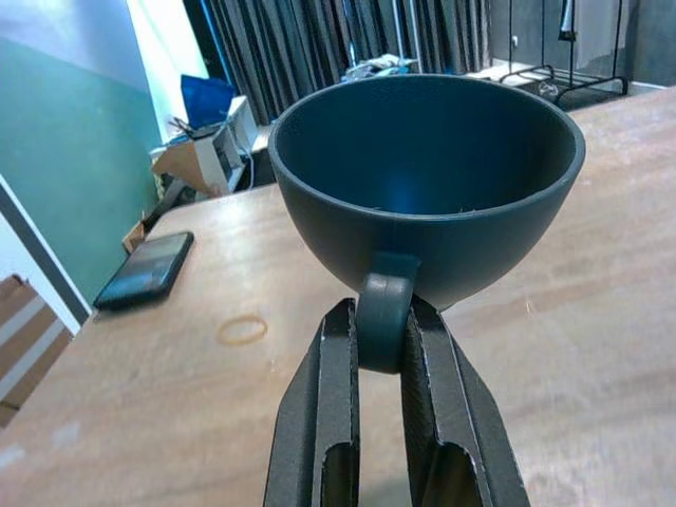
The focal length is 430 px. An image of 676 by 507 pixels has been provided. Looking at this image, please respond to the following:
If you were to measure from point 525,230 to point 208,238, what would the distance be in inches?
18.87

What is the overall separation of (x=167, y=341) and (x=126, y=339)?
0.047 m

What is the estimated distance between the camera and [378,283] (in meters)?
0.094

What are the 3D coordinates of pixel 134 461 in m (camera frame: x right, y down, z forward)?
(-0.123, 0.123, 0.251)

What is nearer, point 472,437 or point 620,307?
point 472,437

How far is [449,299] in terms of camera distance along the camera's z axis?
0.120 meters

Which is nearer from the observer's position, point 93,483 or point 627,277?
point 93,483

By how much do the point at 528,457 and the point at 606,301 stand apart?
0.130m

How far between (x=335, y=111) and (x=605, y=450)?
189 millimetres

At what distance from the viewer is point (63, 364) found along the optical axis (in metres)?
0.362

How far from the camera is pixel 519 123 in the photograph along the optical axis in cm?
14.3

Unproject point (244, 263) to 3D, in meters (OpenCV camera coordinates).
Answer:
(-0.103, 0.013, 0.451)

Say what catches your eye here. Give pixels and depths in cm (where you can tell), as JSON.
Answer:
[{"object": "cup", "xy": [428, 180], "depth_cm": 17.3}, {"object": "thin rubber ring", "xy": [241, 331]}]

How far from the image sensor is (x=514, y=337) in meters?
0.267

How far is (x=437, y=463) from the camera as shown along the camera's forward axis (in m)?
0.068

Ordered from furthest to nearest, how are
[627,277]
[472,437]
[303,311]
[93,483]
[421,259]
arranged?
[303,311], [627,277], [93,483], [421,259], [472,437]

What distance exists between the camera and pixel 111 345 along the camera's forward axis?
1.218 ft

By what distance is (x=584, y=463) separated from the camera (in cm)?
19.0
